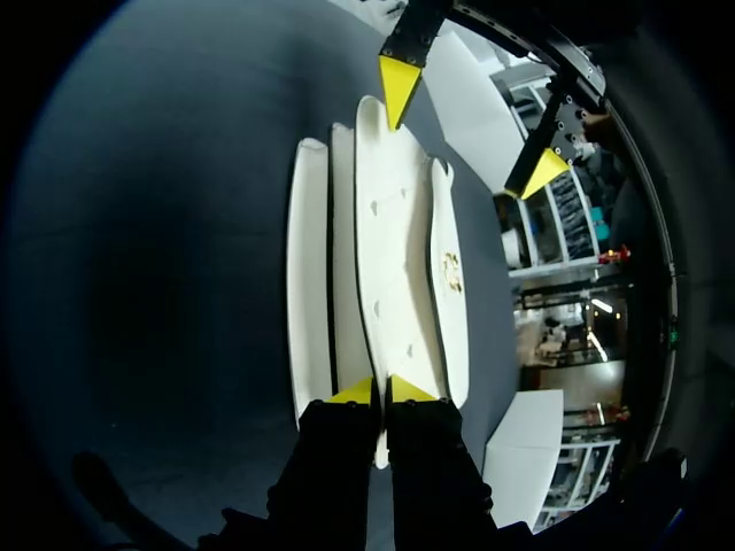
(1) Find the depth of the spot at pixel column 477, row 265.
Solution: About 39cm.
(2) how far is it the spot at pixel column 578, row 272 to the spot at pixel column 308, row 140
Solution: About 269cm.
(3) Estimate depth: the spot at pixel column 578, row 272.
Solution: About 188cm.
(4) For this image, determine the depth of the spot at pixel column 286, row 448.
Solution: About 11cm.
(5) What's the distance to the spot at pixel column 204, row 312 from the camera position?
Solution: About 10cm.
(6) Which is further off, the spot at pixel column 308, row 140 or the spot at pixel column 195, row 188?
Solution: The spot at pixel column 308, row 140.
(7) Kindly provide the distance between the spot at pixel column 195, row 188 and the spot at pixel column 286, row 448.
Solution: About 15cm.
